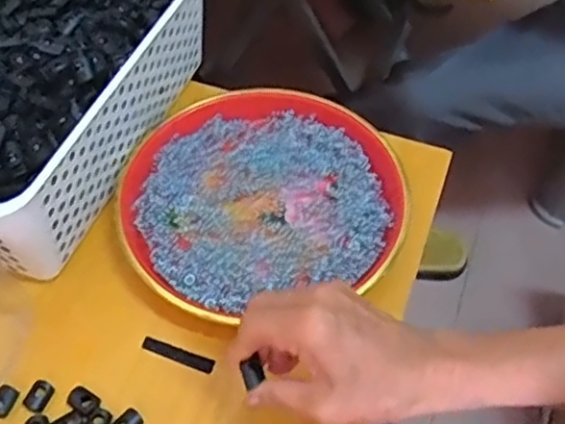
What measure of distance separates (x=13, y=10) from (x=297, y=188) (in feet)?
0.943

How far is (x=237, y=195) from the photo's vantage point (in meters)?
0.537

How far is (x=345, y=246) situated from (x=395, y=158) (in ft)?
0.302

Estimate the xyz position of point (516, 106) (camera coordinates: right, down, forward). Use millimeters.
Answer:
(295, -133, 843)

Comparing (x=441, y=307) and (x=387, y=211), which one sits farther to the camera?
(x=441, y=307)

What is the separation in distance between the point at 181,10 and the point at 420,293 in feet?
2.205

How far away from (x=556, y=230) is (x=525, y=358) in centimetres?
85.2

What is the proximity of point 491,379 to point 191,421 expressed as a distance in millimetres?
195

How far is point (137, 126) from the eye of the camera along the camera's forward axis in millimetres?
529

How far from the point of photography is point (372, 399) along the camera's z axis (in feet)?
1.133

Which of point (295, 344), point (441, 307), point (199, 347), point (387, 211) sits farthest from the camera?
point (441, 307)

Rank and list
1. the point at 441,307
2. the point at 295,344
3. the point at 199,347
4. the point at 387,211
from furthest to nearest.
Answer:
the point at 441,307
the point at 387,211
the point at 199,347
the point at 295,344

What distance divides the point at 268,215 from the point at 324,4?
2.879 ft

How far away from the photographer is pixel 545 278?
108.2cm

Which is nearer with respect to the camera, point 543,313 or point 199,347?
point 199,347

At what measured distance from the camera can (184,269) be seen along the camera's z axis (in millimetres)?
484

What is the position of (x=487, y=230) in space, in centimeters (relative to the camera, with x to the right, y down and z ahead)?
(34.2, 3.0, 111.4)

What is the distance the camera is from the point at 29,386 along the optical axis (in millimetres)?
446

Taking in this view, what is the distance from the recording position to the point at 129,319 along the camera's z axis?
18.91 inches

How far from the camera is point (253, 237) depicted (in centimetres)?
51.2

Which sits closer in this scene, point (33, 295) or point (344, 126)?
point (33, 295)

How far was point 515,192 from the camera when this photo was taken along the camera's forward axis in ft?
3.655

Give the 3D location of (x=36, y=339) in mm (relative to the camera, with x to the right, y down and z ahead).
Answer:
(-174, 91, 464)
